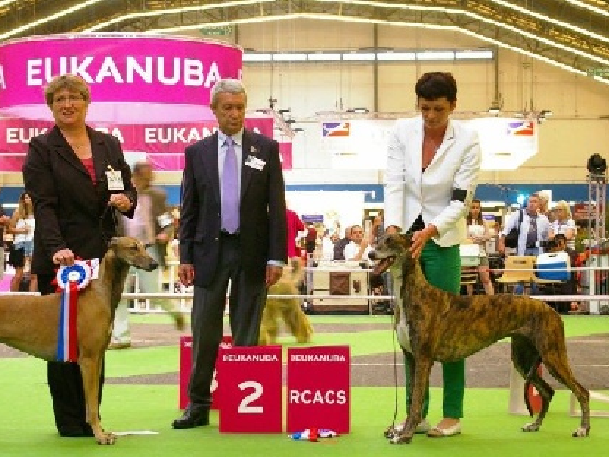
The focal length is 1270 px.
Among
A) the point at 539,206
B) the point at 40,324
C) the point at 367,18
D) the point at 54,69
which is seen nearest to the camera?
the point at 40,324

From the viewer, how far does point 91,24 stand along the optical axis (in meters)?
34.7

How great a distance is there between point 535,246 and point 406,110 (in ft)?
72.5

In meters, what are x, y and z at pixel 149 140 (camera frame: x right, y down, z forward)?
(-2.37, -1.34, 19.34)

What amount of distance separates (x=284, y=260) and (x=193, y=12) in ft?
106

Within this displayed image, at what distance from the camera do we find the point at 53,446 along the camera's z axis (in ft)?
17.0

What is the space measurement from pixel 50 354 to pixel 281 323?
20.7 feet

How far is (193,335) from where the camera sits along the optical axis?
586 cm

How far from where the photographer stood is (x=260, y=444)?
206 inches

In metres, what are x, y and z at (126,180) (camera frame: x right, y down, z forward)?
(-0.79, -0.21, 5.60)

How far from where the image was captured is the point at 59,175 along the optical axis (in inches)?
214

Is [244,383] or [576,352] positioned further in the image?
[576,352]

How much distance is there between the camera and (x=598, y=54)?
35.1 meters

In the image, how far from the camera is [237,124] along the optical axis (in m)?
5.67

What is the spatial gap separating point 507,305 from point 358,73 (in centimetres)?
3310

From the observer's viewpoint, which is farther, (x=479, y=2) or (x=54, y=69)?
(x=479, y=2)

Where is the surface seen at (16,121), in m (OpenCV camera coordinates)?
(-4.60, -1.71, 20.06)

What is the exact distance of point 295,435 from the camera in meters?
5.40

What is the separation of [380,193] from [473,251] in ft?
54.2

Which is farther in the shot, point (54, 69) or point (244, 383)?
point (54, 69)

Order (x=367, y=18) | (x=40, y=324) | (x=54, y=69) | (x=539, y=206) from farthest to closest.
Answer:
(x=367, y=18) > (x=539, y=206) > (x=54, y=69) > (x=40, y=324)

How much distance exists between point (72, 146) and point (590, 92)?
34716 mm

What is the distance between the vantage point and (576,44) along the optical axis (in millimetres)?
35072
